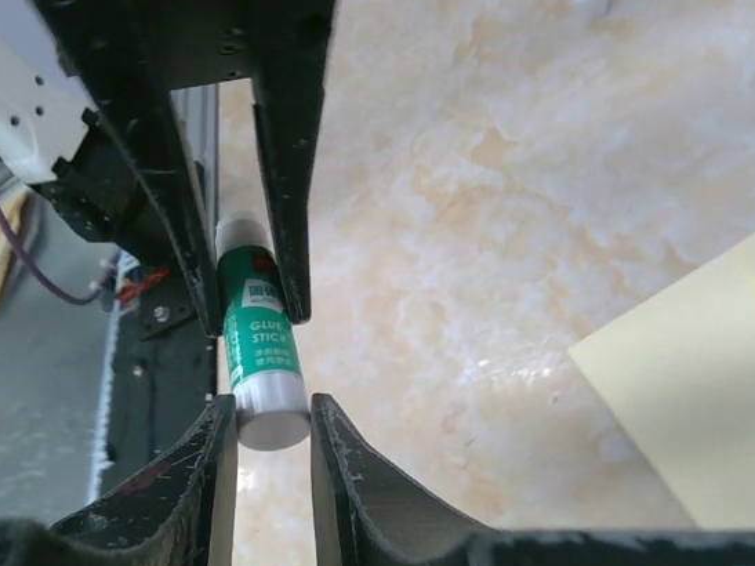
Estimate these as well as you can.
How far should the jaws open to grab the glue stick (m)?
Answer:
~0.02 meters
